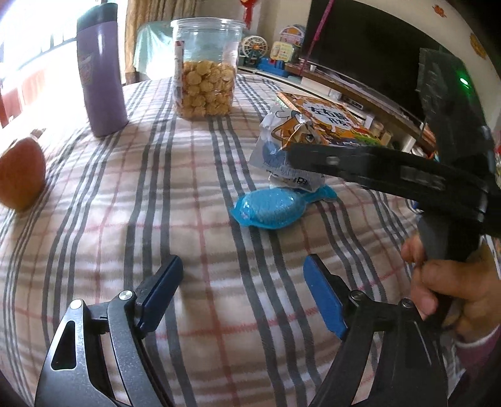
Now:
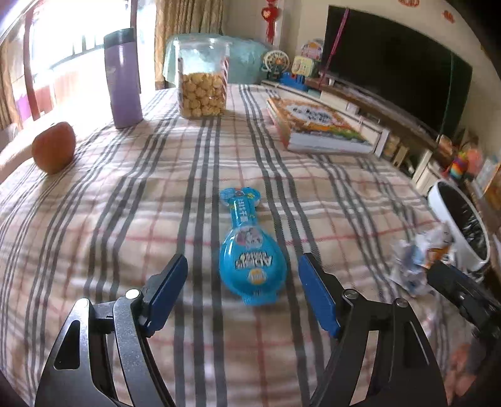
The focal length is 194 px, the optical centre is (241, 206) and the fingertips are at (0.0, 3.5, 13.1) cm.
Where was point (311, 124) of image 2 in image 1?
[337, 130]
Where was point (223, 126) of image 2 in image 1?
[237, 131]
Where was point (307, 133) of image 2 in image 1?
[340, 142]
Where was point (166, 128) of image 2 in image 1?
[164, 134]
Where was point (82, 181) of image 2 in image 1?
[66, 231]
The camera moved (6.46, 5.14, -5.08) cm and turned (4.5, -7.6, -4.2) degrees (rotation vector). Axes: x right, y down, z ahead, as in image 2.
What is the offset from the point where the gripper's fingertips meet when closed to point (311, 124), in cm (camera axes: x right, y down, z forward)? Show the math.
Match in image 1: (337, 130)
Lens distortion: too large to triangulate
Depth by eye ≈ 27.8 cm
Right of the camera ≈ 11.4 cm
Down from the camera ≈ -13.2 cm
Offset = (right, down, depth) - fingertips = (11.4, -13.2, 27.8) - (0.0, 3.5, 13.1) = (11.4, -16.7, 14.7) cm
If I closed now, would that point be between the fingertips? no
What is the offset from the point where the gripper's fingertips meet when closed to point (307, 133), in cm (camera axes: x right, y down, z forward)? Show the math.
Match in image 1: (340, 142)
Lens distortion: too large to triangulate
Depth by eye ≈ 25.1 cm
Right of the camera ≈ 9.5 cm
Down from the camera ≈ -10.4 cm
Offset = (right, down, depth) - fingertips = (9.5, -10.4, 25.1) - (0.0, 3.5, 13.1) = (9.5, -13.9, 12.0) cm
If I closed now, would that point be between the fingertips? no
